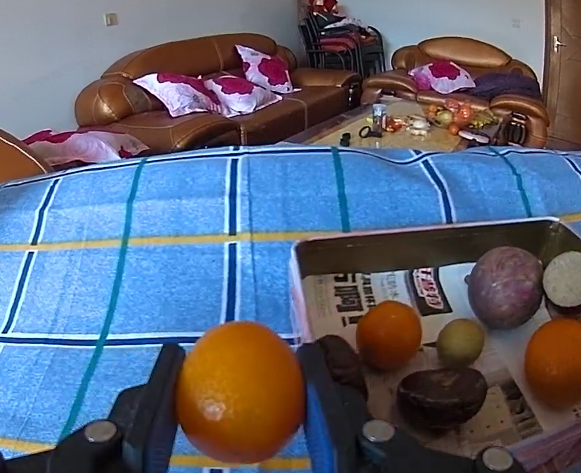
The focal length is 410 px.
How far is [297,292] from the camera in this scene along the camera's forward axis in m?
0.195

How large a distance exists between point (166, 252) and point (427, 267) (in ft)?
0.594

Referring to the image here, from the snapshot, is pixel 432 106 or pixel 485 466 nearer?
pixel 485 466

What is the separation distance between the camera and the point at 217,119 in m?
2.036

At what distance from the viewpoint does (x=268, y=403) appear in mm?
93

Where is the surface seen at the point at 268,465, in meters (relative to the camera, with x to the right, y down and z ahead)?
(-0.007, 0.101, 0.159)

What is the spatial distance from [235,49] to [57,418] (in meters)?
3.175

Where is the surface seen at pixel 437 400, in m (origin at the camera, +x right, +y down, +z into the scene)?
(0.064, 0.068, 0.154)

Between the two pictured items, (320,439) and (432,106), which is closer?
(320,439)

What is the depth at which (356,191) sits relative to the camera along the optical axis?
298 mm

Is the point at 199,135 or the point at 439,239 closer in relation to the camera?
the point at 439,239

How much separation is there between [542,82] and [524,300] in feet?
14.039

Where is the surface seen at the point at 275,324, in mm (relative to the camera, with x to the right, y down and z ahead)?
(-9, 53, 241)

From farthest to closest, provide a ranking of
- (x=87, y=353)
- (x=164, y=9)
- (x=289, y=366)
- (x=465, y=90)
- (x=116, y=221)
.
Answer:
(x=465, y=90), (x=164, y=9), (x=116, y=221), (x=87, y=353), (x=289, y=366)

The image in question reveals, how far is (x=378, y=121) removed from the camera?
5.616 ft

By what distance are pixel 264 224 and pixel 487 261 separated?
0.501ft

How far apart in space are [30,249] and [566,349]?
36.2 cm

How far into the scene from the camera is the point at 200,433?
3.51 inches

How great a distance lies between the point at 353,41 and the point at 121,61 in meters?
2.185

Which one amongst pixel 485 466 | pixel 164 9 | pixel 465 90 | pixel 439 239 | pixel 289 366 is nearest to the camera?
pixel 485 466

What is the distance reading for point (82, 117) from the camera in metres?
2.156

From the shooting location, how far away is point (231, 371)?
0.095 m

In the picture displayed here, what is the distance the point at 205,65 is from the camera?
2.643 meters
